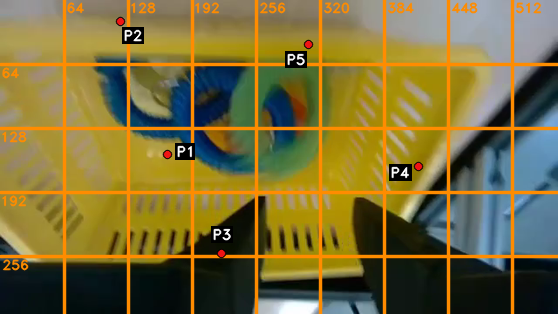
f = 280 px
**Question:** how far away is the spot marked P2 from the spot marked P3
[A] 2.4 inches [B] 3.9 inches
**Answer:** B

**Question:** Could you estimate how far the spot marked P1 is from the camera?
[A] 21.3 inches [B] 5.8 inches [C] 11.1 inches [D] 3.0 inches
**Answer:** B

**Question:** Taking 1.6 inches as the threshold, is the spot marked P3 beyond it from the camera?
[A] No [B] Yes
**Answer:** B

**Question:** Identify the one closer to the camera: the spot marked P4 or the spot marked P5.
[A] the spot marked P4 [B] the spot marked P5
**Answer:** B

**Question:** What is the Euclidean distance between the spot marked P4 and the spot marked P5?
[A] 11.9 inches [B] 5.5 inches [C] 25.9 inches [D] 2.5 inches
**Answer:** D

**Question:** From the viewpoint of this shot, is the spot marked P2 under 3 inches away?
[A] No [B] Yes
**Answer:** A

